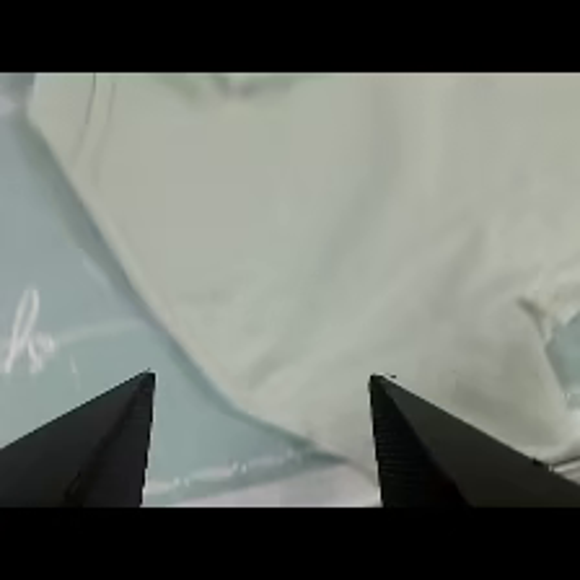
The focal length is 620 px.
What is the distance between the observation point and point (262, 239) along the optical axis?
0.303 metres

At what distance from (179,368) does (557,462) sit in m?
0.330

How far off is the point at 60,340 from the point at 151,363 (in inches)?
1.83

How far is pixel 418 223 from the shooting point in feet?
1.087

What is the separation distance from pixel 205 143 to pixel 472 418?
0.268 metres

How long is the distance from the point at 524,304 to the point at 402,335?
0.086 metres

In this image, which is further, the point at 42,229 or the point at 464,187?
the point at 464,187

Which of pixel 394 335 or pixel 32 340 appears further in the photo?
pixel 394 335

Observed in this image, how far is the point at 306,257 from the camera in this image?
31.6 cm

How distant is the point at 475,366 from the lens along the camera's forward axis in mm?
399

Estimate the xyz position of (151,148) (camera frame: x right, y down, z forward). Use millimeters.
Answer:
(-51, -65, 266)

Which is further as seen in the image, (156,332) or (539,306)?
(539,306)

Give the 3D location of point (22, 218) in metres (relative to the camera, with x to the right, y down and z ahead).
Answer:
(-0.104, -0.034, 0.260)

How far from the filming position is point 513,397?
1.402ft

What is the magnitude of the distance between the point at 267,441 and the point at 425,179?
174 millimetres

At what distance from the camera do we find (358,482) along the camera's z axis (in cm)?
41.4

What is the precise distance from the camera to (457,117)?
0.311m

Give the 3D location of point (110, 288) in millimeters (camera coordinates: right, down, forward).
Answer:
(-74, -5, 287)

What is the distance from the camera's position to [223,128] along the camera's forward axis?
27.3 cm

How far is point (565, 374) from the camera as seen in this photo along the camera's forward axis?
1.427 feet

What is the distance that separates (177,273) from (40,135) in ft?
0.280
